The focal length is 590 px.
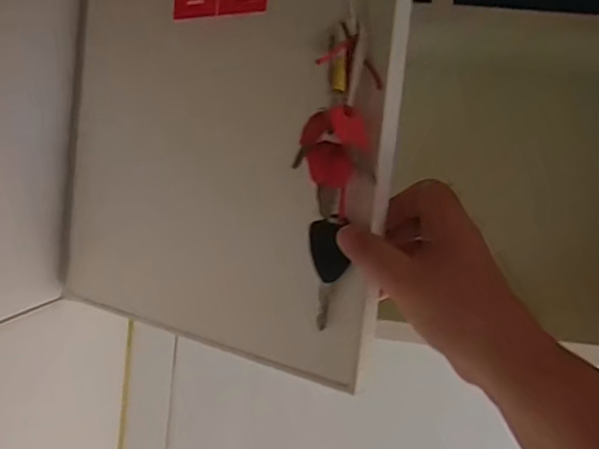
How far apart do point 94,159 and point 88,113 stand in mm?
42

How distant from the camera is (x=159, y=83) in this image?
498 mm

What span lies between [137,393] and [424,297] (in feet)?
1.878

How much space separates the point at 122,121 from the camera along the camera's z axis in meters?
0.516

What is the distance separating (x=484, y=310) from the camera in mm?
309

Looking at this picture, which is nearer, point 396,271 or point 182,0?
point 396,271

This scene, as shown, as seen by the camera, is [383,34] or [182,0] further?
[182,0]

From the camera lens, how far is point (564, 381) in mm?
300

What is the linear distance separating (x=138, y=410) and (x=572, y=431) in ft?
2.051

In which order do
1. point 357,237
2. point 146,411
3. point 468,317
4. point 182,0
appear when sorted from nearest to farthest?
point 468,317, point 357,237, point 182,0, point 146,411

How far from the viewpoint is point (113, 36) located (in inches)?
19.76

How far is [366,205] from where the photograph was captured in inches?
14.09

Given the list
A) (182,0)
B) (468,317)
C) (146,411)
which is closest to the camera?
(468,317)

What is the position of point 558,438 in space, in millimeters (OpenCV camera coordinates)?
(131, 108, 297)

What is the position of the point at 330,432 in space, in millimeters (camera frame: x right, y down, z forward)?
(46, 310, 879)

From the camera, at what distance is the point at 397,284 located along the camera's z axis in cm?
33.6

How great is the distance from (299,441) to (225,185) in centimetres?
54.7

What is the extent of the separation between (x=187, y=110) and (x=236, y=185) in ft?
0.251

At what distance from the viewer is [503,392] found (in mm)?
314

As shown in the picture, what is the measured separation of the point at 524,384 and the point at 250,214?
258mm

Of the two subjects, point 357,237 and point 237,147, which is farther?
point 237,147

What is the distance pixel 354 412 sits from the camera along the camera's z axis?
86.1cm

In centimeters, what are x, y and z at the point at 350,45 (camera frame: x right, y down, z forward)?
(3.1, -11.1, 36.2)
